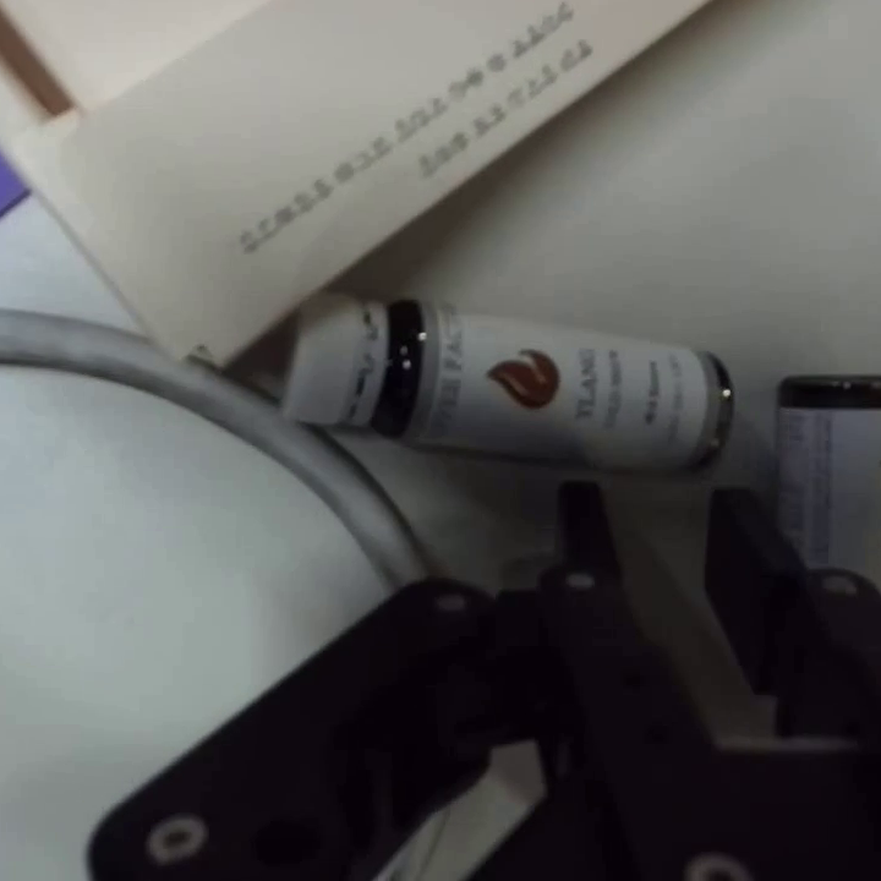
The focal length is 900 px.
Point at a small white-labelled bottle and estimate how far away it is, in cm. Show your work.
Position in the image: (476, 383)
Endpoints: (499, 454), (522, 322)
Size in the image = √((522 - 499)² + (454 - 322)²) = 134 px
Real size ≈ 2.4 cm
Depth = focal length × real size / size in the image = 900 × 2.4 / 134 = 16.1 cm
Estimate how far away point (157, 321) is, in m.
0.117
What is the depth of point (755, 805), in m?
0.080
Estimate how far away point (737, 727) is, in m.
0.198
